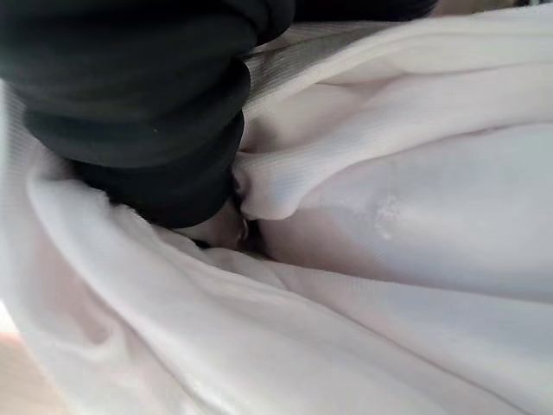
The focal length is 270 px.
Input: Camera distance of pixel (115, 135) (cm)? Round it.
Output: 7 cm
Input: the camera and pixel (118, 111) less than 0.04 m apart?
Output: no
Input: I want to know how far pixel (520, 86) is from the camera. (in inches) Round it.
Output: 3 in
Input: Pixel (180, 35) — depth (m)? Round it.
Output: 0.05 m
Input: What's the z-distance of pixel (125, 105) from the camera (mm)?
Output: 60 mm
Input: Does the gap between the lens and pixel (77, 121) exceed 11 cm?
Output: no
